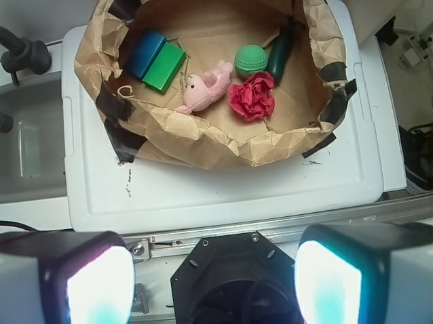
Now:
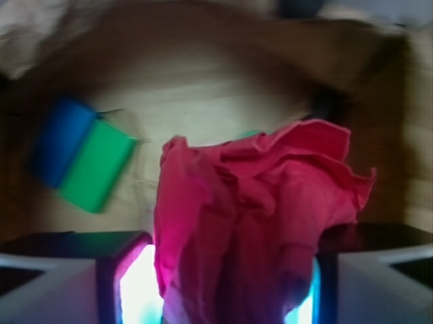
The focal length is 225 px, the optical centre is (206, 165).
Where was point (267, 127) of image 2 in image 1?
[257, 48]
